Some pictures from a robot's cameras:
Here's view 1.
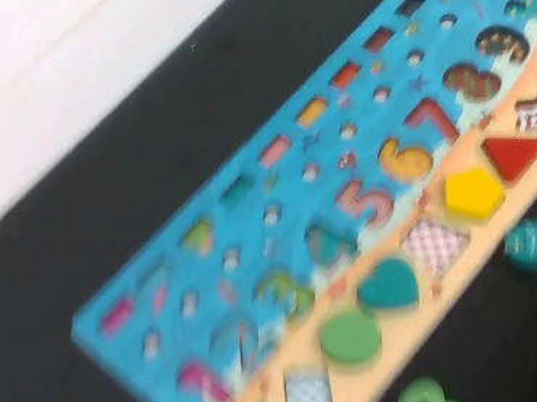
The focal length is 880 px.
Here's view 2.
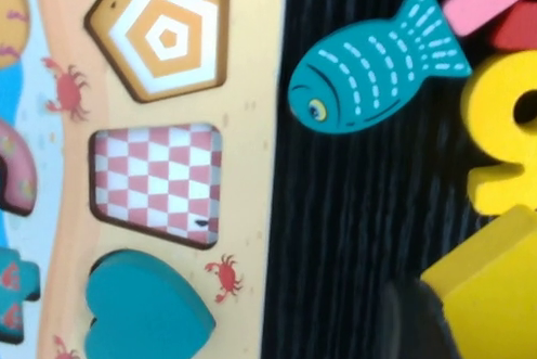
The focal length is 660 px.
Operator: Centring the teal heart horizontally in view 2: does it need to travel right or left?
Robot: right
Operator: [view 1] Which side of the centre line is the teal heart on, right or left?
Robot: right
